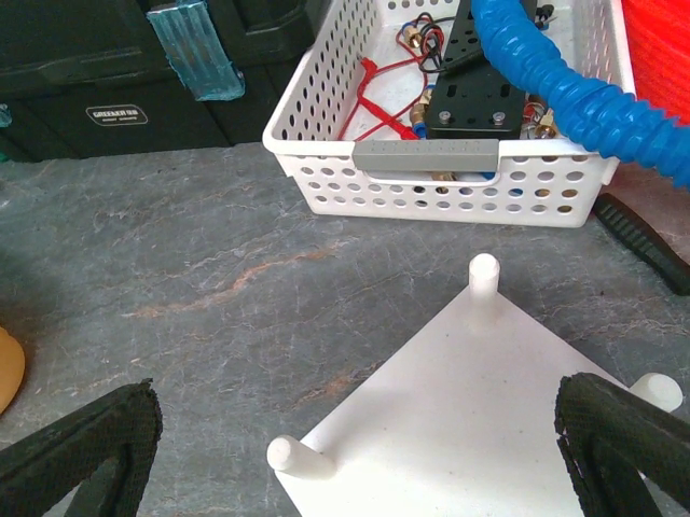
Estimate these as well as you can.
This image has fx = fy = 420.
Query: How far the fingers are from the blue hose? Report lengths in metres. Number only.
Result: 0.167
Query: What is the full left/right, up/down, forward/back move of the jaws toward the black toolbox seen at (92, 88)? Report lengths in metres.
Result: left by 0.220; up by 0.041; forward by 0.306
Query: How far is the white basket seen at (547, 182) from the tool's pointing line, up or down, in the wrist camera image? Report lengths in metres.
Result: up by 0.004
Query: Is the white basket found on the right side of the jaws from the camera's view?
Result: yes
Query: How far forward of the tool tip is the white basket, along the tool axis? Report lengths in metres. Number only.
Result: 0.160
